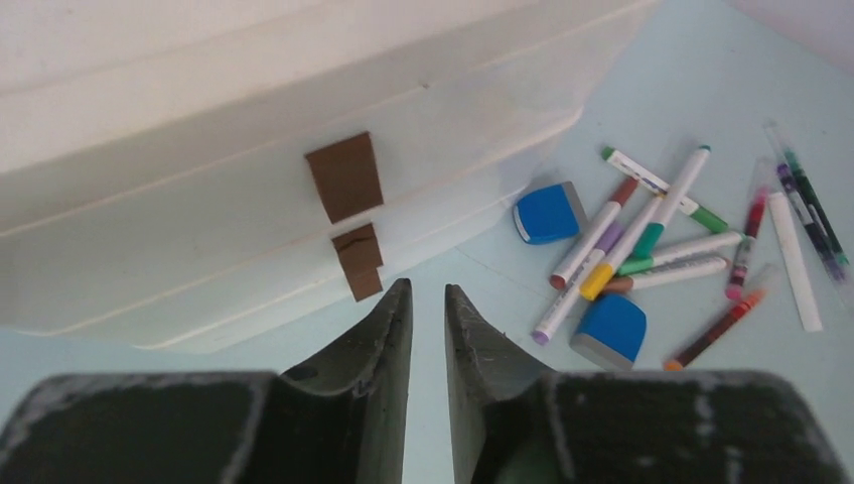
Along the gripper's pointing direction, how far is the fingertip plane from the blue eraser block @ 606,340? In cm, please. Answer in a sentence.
Moving straight along its axis, the tool tip reaches the level of the blue eraser block @ 606,340 after 6.6cm.
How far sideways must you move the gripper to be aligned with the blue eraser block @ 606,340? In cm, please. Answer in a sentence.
Measured left/right from the fingertips, the blue eraser block @ 606,340 sits 13.2cm to the right.
